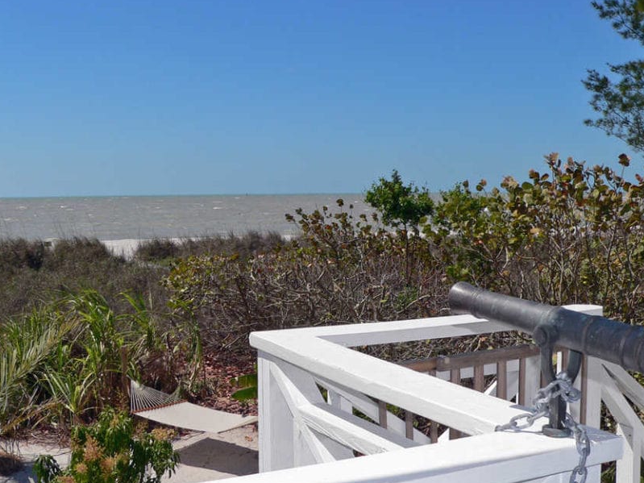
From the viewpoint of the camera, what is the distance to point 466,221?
528 centimetres

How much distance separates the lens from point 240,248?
15705mm

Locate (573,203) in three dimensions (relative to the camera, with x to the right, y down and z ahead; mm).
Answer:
(1574, -236, 4382)

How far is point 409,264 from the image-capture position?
22.6ft

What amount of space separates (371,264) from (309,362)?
4.66 meters

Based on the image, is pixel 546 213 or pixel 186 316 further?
pixel 186 316

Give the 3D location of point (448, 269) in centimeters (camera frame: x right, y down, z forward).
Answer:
(95, 21, 526)

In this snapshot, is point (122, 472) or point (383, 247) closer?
point (122, 472)

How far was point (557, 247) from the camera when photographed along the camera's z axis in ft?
14.5

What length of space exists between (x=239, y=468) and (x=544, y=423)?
3922 mm

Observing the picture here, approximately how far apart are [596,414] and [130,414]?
12.3ft

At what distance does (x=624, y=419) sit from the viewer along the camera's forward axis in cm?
248

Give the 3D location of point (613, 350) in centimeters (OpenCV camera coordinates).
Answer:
(44, 17, 106)

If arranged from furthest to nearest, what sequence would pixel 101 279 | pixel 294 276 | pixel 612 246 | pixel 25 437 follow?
1. pixel 101 279
2. pixel 294 276
3. pixel 25 437
4. pixel 612 246

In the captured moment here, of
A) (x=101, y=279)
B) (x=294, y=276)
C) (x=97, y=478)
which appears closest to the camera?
(x=97, y=478)

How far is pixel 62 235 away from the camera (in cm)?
1688

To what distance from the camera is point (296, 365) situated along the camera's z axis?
5.62 ft

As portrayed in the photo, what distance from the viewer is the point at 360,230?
7.56 metres

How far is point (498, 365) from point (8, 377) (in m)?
3.17

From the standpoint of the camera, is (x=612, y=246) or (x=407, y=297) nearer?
(x=612, y=246)

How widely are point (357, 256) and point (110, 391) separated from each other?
272 centimetres

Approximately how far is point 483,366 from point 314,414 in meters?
0.76

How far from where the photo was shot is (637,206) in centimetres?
420
